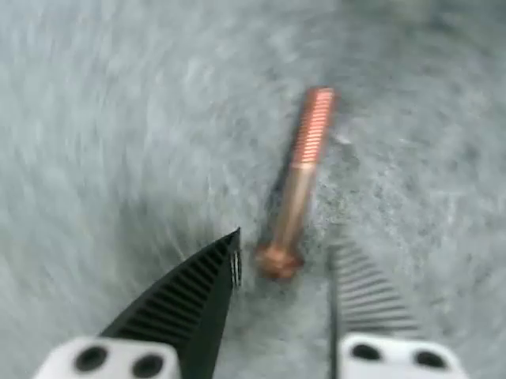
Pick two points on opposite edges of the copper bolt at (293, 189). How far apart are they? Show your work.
Real span ≈ 8.1 cm
Edges: (276, 278), (314, 87)
Span in the image = sqrt((314 - 276)^2 + (278 - 87)^2) = 195 px
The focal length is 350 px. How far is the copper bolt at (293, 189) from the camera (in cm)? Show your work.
Distance from the camera = focal length * real span / span in the image = 350 * 8.1 / 195 = 14.5 cm
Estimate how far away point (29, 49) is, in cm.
16.5
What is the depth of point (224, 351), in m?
0.184
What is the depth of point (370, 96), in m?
0.129
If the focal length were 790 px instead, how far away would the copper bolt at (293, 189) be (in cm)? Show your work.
Distance from the camera = focal length * real span / span in the image = 790 * 8.1 / 195 = 32.8 cm
